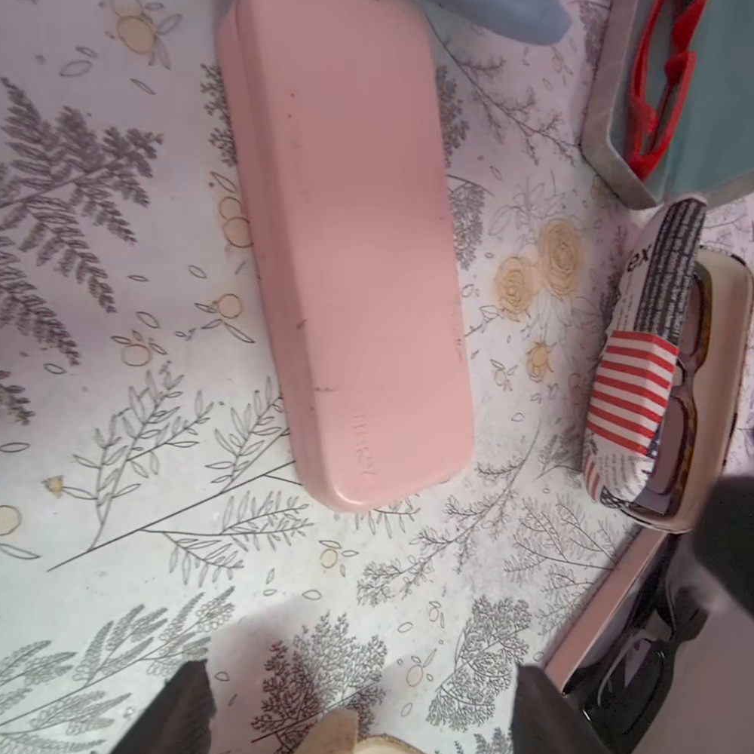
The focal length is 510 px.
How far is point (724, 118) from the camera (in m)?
0.281
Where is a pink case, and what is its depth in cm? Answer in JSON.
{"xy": [325, 56], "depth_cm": 15.7}
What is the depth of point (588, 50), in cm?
28.1
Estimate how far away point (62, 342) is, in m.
0.147
